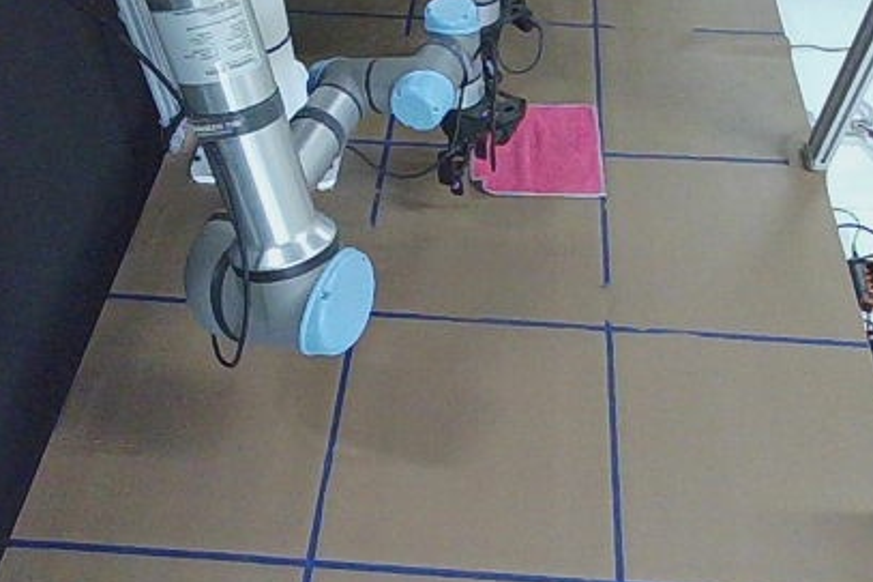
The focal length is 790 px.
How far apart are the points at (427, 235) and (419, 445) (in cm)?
40.1
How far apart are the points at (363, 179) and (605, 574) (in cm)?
80.1
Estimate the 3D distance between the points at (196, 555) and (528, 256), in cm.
68.2
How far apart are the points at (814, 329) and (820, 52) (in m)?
0.899
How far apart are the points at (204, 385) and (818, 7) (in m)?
1.693
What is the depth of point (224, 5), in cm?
66.1
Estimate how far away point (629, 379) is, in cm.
118.1
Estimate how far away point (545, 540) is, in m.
1.039
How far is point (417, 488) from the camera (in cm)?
108.1
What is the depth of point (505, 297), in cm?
126.6
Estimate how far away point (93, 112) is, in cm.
135.1
